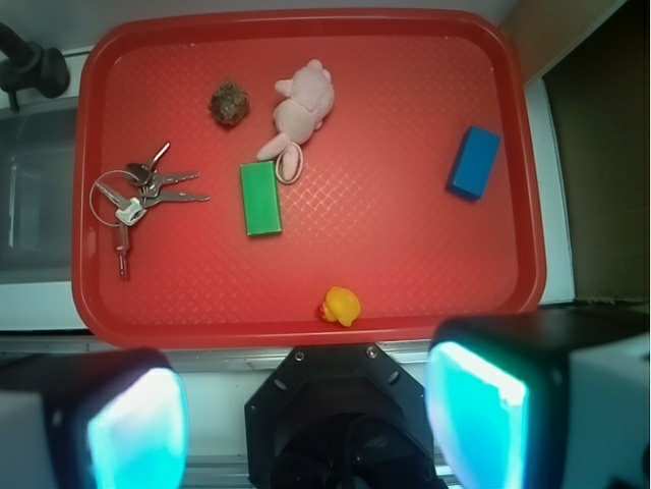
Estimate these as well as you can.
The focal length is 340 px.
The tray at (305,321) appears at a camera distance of 0.294 m.
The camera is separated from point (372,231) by 0.302 m.
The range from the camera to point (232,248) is 0.298 m.
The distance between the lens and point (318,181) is 0.305 m.
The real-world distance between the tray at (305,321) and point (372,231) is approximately 0.099 m.
